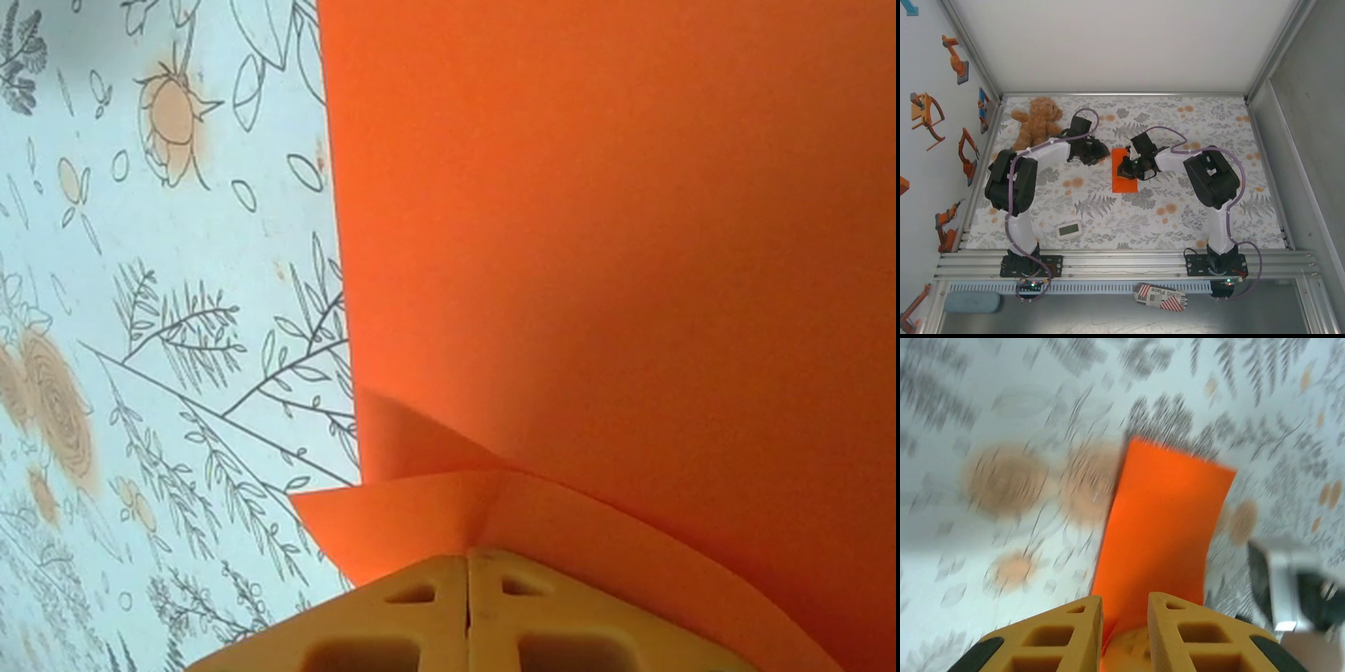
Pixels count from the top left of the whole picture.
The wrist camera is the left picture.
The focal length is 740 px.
How much should the claw move across and up or down to aim at the orange paper at (708, 153)? (Unit: centimeters) A rough figure will do. Reply in plain English.
Slide 2 cm right and 6 cm up.
What's the range from the camera to the orange paper at (708, 153)? (Unit: centimeters) A rough figure will do. Reply in plain English.
Looks like 6 cm.
